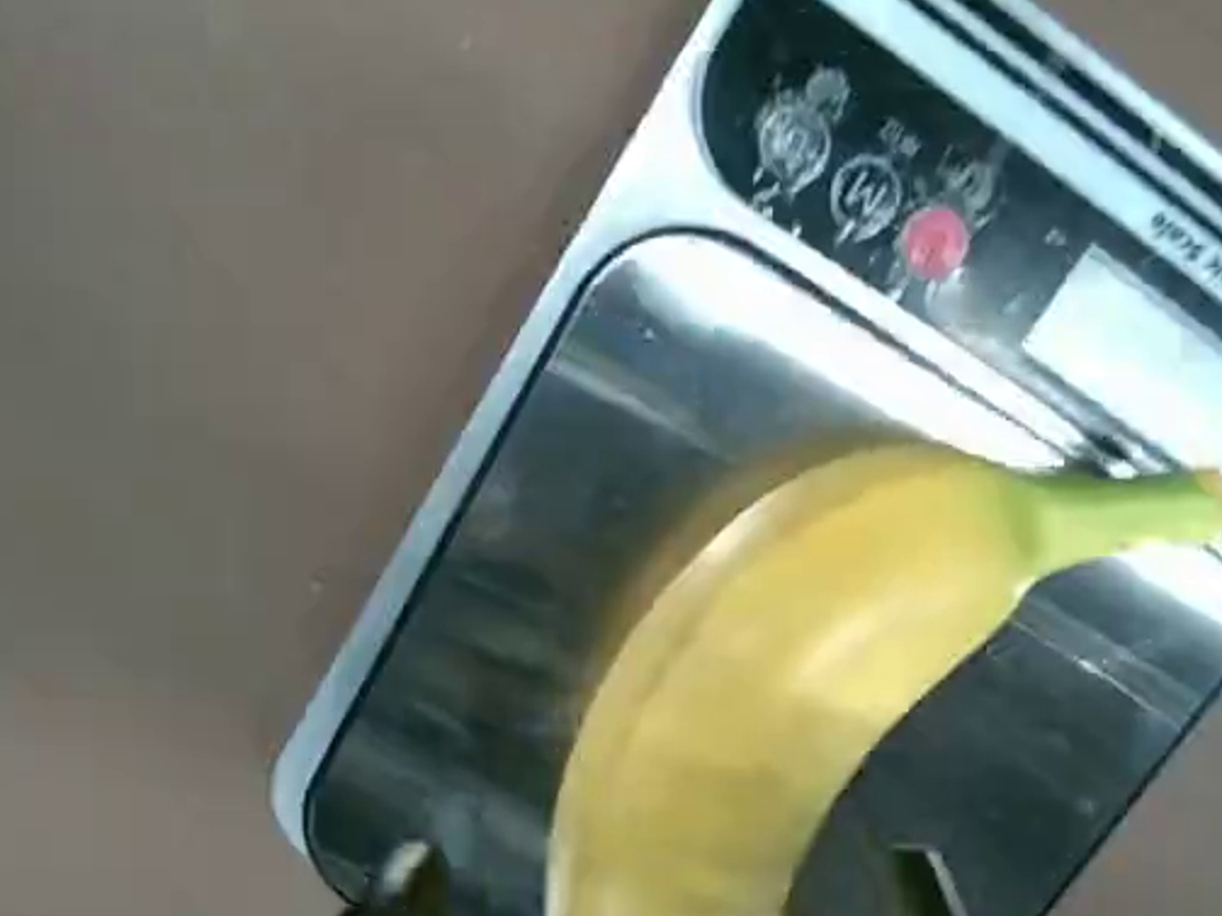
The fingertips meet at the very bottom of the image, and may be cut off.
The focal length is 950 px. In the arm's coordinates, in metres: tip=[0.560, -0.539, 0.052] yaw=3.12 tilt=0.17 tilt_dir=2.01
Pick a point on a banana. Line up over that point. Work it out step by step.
Banana: pixel (739, 776)
Going straight down, the gripper lands at: (668, 875)
Offset right in the picture ≈ 0.012 m
Offset up in the picture ≈ 0.018 m
Picture right, in the arm's axes = (cos(yaw), sin(yaw)) = (cos(3.12), sin(3.12)) = (-1.000, 0.022)
Picture up, in the arm's axes = (-sin(yaw), cos(yaw)) = (-0.022, -1.000)
Move = offset right · picture right + offset up · picture up = 0.012 · (-1.000, 0.022) + 0.018 · (-0.022, -1.000) = (-0.012, -0.018) m
Goal = tip + move = (0.560, -0.539) + (-0.012, -0.018) = (0.548, -0.557) m
Distance to move = √((-0.012)² + (-0.018)²) = 0.022 m
Lined up before moving (within 0.02 m)? 0.022 ≥ 0.02, so no
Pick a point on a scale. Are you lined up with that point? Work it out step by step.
Scale: pixel (545, 581)
Going straight down, the gripper lands at: (668, 875)
Offset right in the picture ≈ -0.022 m
Offset up in the picture ≈ 0.042 m
Picture right, in the arm's axes = (cos(yaw), sin(yaw)) = (cos(3.12), sin(3.12)) = (-1.000, 0.022)
Picture up, in the arm's axes = (-sin(yaw), cos(yaw)) = (-0.022, -1.000)
Move = offset right · picture right + offset up · picture up = -0.022 · (-1.000, 0.022) + 0.042 · (-0.022, -1.000) = (0.021, -0.042) m
Goal = tip + move = (0.560, -0.539) + (0.021, -0.042) = (0.581, -0.581) m
Distance to move = √(0.021² + (-0.042)²) = 0.047 m
Lined up (within 0.02 m)? 0.047 ≥ 0.02, so no
